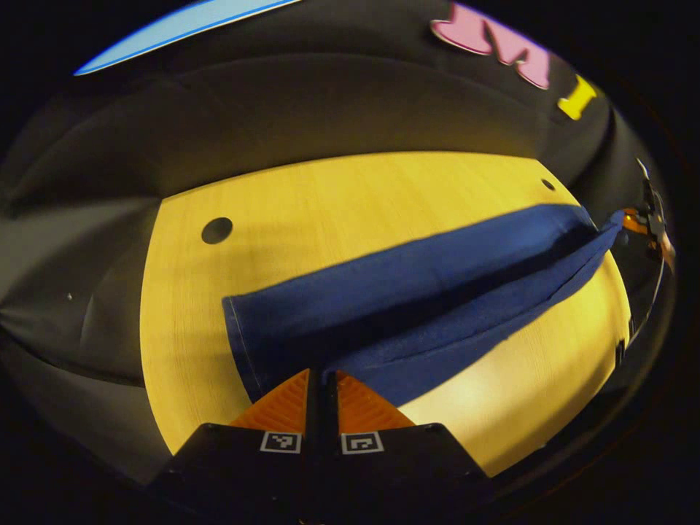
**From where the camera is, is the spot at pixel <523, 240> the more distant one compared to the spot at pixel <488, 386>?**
Yes.

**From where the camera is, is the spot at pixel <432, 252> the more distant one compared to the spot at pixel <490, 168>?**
No.

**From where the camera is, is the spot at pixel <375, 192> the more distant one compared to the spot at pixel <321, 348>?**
Yes.

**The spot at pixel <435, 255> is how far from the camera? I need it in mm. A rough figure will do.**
298 millimetres.

